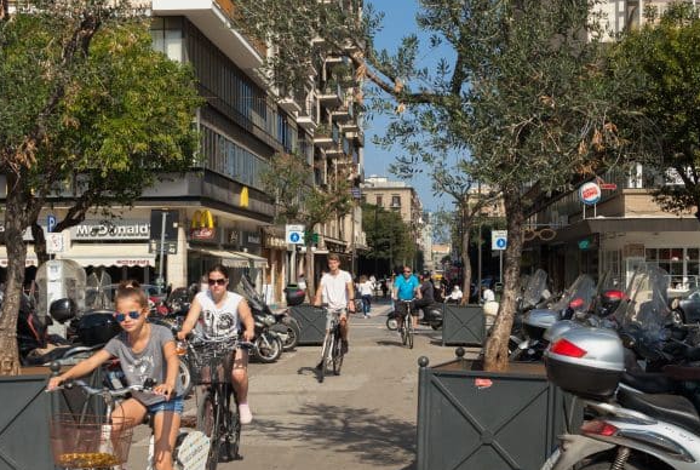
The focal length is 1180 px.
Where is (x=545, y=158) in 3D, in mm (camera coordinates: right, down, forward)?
(1612, -638, 9966)

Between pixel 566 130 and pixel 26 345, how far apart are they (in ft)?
27.9

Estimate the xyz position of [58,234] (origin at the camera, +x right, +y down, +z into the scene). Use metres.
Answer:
(-6.45, -0.01, 25.79)

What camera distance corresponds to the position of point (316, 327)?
24.6 meters

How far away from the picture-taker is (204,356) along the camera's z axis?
32.2ft

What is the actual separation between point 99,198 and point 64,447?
76.0ft

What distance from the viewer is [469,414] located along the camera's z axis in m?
8.39

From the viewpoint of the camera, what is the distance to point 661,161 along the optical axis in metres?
12.0

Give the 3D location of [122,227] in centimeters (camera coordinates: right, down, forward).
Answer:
(-770, -27, 3967)

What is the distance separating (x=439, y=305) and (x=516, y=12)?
20354 mm

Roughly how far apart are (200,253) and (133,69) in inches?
623

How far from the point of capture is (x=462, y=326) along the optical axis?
24.8m

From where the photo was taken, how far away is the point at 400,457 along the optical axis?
1094cm

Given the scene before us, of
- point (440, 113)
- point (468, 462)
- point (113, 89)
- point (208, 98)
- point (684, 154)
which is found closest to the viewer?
point (468, 462)

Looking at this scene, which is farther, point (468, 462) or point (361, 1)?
point (361, 1)

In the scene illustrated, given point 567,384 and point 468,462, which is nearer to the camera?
point 567,384

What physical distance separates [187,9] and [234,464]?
2792 centimetres

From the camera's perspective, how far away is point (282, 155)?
52.6m

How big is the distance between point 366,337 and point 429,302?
10.0 feet

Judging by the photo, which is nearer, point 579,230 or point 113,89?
point 113,89

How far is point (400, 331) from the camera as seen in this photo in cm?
2816

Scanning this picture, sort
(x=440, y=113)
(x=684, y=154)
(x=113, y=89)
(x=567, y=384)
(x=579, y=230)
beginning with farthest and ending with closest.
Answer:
(x=579, y=230) > (x=684, y=154) > (x=113, y=89) > (x=440, y=113) > (x=567, y=384)

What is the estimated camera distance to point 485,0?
33.7 feet
